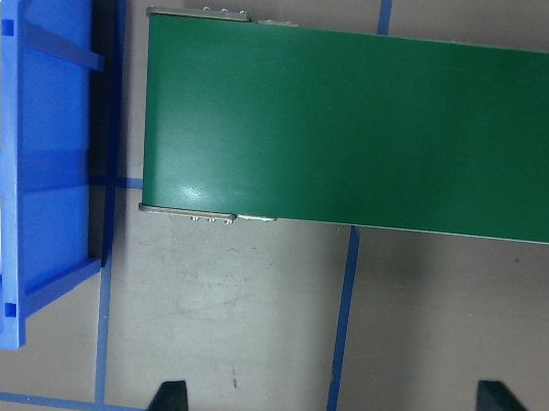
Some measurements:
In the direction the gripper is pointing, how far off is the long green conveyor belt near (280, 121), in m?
approximately 0.233 m
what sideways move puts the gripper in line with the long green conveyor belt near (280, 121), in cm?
3.0 cm left
